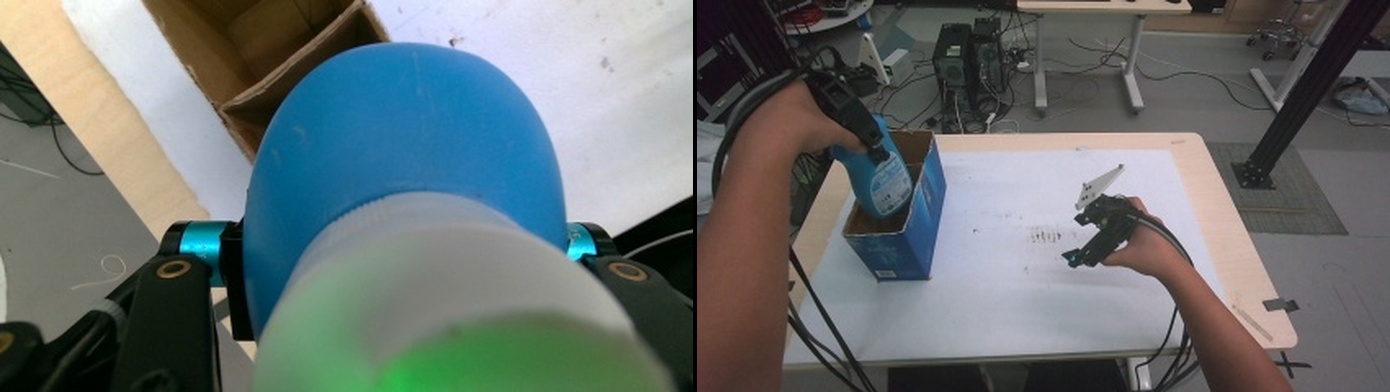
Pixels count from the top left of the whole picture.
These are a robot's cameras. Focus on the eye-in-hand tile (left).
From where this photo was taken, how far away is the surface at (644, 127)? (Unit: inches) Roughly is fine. approximately 14 inches
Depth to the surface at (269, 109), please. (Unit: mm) approximately 232 millimeters
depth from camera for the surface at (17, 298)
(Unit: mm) approximately 1209 millimeters
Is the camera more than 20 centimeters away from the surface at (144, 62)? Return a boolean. true
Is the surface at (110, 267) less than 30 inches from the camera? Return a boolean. false
